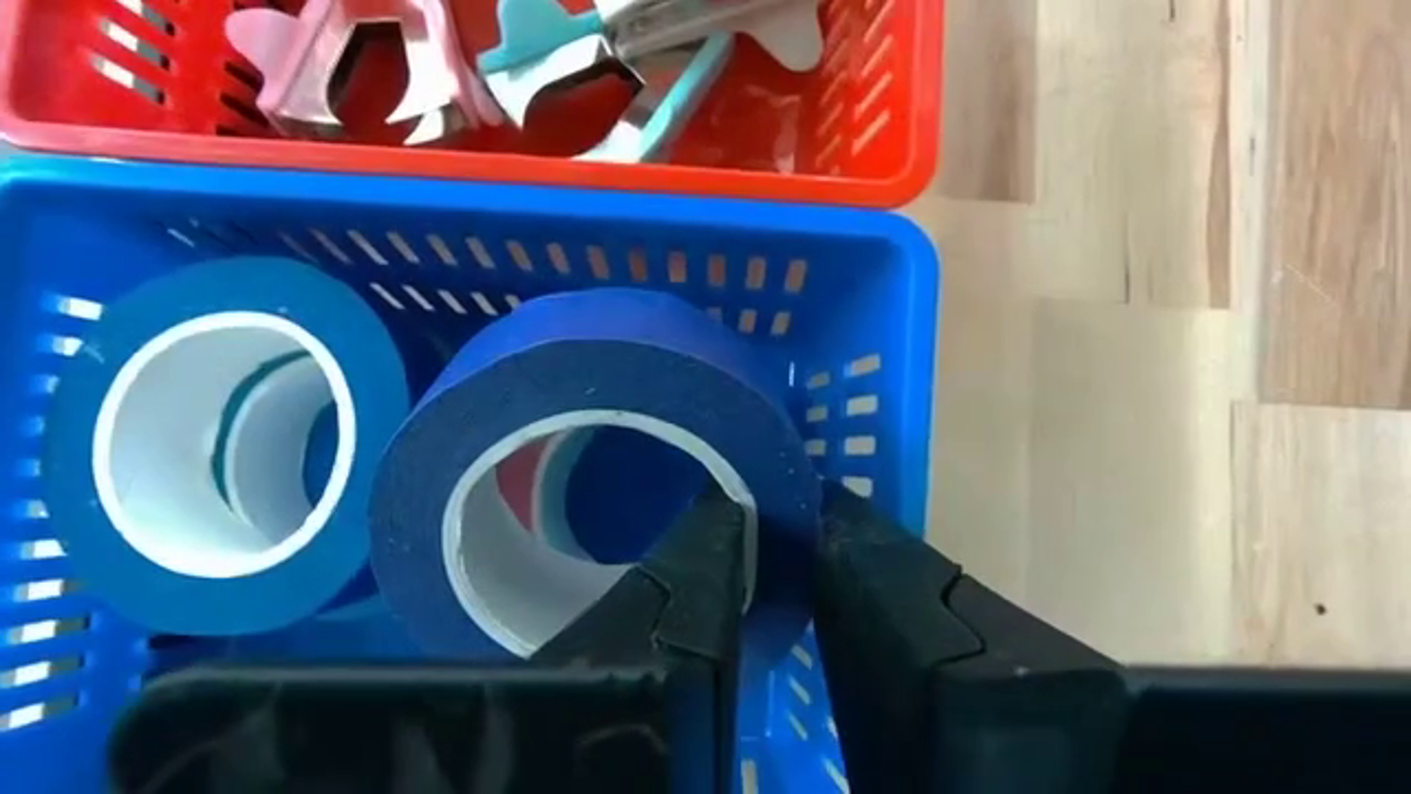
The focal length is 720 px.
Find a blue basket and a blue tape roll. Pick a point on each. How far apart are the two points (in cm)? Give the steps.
Blue basket: pixel (810, 276), depth ~ 12.4 cm
Blue tape roll: pixel (208, 570), depth ~ 11.2 cm
Offset in the image plane ~ 10.8 cm
Depth offset = 12.4 - 11.2 = 1.2 cm
Straight-line distance = sqrt(offset in the image plane**2 + depth offset**2) = sqrt(10.8**2 + 1.2**2) = 10.9 cm
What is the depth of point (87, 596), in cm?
12.7
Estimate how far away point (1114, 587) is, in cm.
16.0
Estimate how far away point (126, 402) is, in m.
0.113
